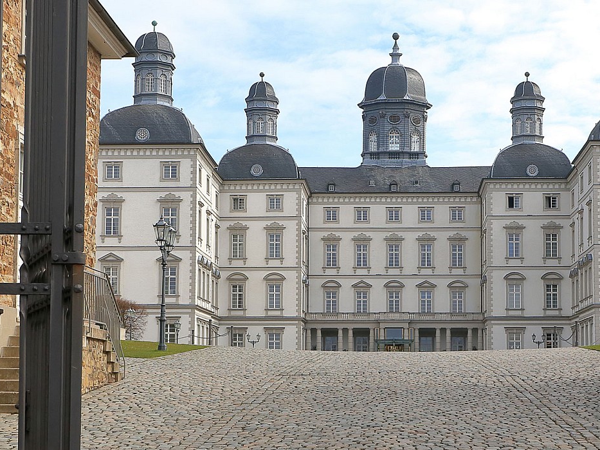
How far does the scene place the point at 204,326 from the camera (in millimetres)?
59872

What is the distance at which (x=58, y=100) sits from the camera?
542 centimetres

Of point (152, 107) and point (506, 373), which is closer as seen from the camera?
point (506, 373)

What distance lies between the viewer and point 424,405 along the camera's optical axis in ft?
51.9

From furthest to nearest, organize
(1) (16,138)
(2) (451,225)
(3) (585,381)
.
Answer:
(2) (451,225) > (3) (585,381) > (1) (16,138)

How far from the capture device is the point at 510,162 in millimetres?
65727

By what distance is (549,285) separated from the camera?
64.7 meters

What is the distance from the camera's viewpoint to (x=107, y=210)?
56750 mm

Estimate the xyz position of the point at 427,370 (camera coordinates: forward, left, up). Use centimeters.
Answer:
(2322, -242, -277)

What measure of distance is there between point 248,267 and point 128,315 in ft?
58.4

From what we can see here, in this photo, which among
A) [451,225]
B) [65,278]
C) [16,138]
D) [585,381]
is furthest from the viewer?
[451,225]

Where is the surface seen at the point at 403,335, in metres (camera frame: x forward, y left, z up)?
(68.29, -5.79, -6.17)

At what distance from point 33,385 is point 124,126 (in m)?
52.3

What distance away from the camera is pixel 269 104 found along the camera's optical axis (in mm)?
76154

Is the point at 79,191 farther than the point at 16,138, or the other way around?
the point at 16,138

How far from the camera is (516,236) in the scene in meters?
64.8

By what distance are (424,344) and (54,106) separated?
2554 inches

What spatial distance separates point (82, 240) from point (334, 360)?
877 inches

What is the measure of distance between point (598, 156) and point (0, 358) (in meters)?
44.0

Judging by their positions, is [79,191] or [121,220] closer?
[79,191]

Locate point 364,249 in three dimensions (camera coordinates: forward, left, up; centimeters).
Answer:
(6903, -363, -140)

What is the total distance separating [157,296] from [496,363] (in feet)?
105

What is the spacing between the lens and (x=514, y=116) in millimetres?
76691
